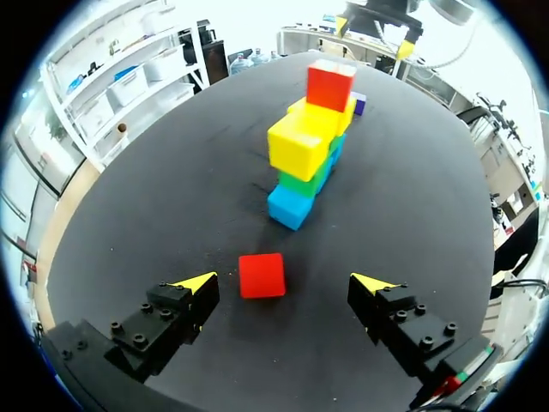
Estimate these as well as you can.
Comparing the red top cube at 330,85 with the table at 164,180, the object at greater depth is the table.
Comparing the spot at 283,186 with the spot at 148,113, the object at greater depth is the spot at 148,113.
Comparing the spot at 352,220 with the spot at 311,316, the object at greater depth is the spot at 352,220.
Comparing the spot at 219,69 with the spot at 381,167, the object at greater depth is the spot at 219,69.
The distance from the camera to the spot at 332,322 is 12.6 centimetres.
